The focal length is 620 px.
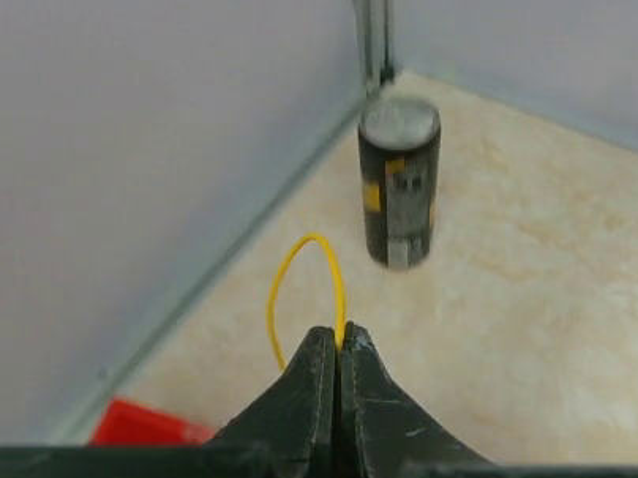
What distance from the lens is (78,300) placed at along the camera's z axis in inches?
18.99

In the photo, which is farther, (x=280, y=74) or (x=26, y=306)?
(x=280, y=74)

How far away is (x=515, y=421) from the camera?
1.441 feet

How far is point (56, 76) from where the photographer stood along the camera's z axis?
38.6cm

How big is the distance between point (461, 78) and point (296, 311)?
1.051 ft

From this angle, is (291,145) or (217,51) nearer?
(217,51)

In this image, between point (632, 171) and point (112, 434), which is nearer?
point (112, 434)

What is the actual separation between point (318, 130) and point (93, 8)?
306 millimetres

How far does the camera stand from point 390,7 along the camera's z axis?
2.117 ft

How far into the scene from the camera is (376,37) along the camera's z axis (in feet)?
2.186

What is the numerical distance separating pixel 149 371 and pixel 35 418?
10.0 cm

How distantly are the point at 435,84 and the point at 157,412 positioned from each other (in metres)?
0.450

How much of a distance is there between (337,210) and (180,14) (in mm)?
215

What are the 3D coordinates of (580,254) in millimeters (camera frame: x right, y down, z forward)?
(223, 14, 519)

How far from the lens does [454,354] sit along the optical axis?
1.560ft

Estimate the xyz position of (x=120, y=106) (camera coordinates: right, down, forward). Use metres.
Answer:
(-0.139, -0.093, 0.439)

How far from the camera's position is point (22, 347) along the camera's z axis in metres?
0.454

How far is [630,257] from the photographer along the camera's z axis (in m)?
0.512

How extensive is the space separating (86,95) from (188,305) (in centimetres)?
21.0

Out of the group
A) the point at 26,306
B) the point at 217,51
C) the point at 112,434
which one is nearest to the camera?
the point at 112,434

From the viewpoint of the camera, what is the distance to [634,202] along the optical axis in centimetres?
54.5

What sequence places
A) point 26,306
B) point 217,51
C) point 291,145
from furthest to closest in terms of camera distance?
point 291,145 → point 217,51 → point 26,306

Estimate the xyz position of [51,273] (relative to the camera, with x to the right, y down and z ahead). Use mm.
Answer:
(-193, 25, 448)
